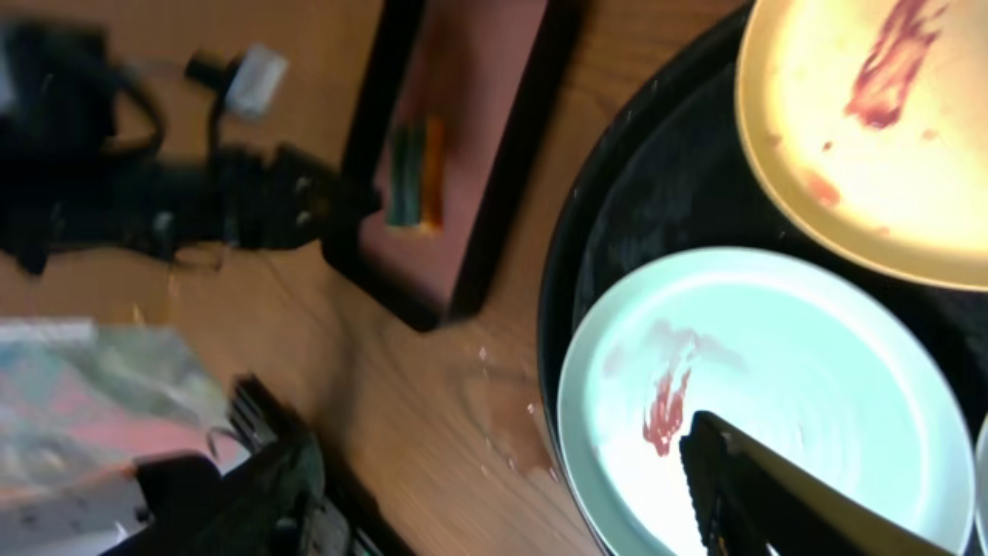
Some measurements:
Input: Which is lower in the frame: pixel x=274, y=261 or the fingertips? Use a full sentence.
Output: In the frame, the fingertips appear lower than pixel x=274, y=261.
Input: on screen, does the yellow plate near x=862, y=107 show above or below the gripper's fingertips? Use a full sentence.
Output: In the frame, the yellow plate near x=862, y=107 is above the gripper's fingertips.
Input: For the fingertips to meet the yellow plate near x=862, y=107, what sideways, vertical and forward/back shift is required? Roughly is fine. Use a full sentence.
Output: The move that takes the tool tip to the yellow plate near x=862, y=107, in its own frame, is 16 cm to the right, 5 cm up and 16 cm forward.
